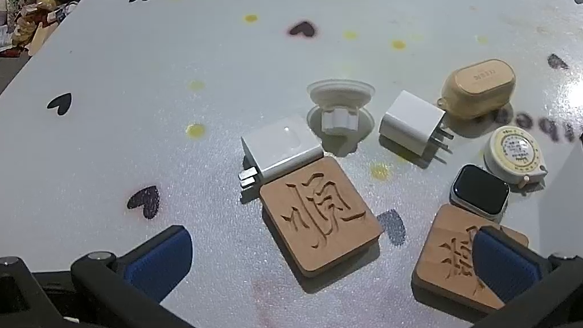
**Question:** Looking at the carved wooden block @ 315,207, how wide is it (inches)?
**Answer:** Approximately 2.5 inches.

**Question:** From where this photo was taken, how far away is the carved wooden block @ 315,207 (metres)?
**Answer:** Approximately 0.301 metres.

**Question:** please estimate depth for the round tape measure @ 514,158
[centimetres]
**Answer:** Approximately 33.4 centimetres.

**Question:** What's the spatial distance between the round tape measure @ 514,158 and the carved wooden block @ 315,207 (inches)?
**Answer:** Approximately 6.8 inches.

